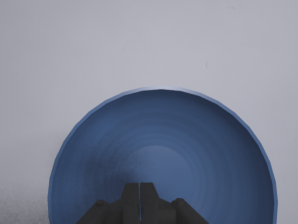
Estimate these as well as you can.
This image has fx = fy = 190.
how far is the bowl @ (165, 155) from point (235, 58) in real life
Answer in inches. 5.3 inches.
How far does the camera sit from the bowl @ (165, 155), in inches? 8.3 inches.
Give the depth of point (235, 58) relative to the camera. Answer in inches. 8.9 inches.
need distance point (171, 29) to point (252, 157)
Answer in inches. 6.2 inches.
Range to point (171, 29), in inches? 8.7 inches.
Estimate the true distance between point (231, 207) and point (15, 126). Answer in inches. 9.7 inches.
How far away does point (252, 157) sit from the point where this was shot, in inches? 7.2 inches.
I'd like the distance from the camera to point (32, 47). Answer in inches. 8.3 inches.
